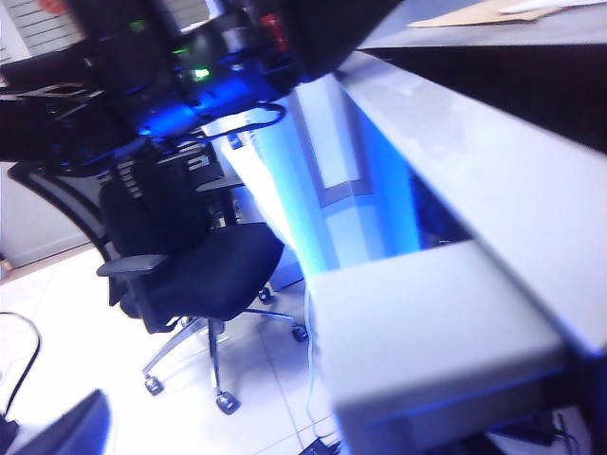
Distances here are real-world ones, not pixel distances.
direct distance the point at (x=117, y=408)–the point at (x=82, y=159) - 150.0 centimetres
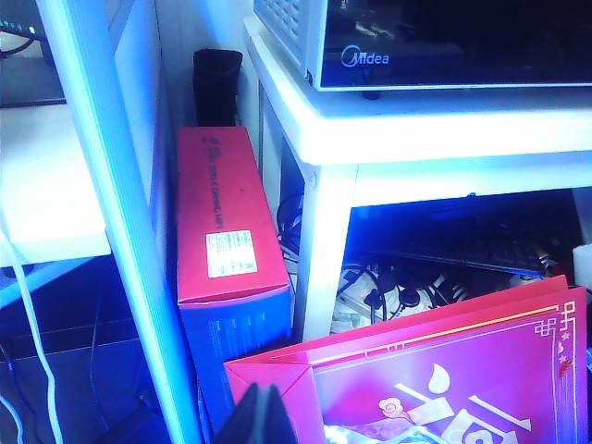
direct distance the point at (x=304, y=363)–the pink gift bag at pixel (x=444, y=379) - 16.1 centimetres
